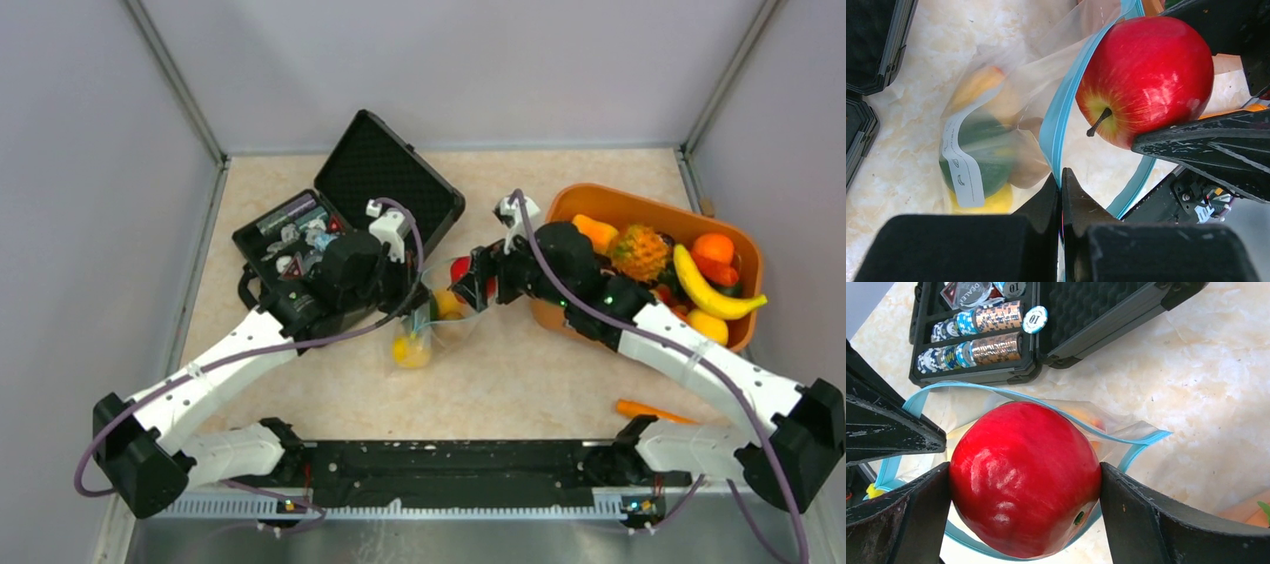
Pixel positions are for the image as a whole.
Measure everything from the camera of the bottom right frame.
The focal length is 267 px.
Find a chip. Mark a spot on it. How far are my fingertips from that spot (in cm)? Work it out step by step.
Where the fingertips would meet: at (1026, 467), depth ≈ 14.9 cm
Chip: at (1035, 319), depth ≈ 36.1 cm
Forward = object depth - fingertip depth = 36.1 - 14.9 = 21.2 cm
Right of the fingertips ≈ 0.7 cm
Down from the fingertips ≈ -17.3 cm
Total distance = √(forward² + right² + down²) = √(21.2² + 0.7² + (-17.3)²) = 27.4 cm
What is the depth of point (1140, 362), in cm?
36.4
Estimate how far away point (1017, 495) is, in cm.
11.3
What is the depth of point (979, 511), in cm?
11.8
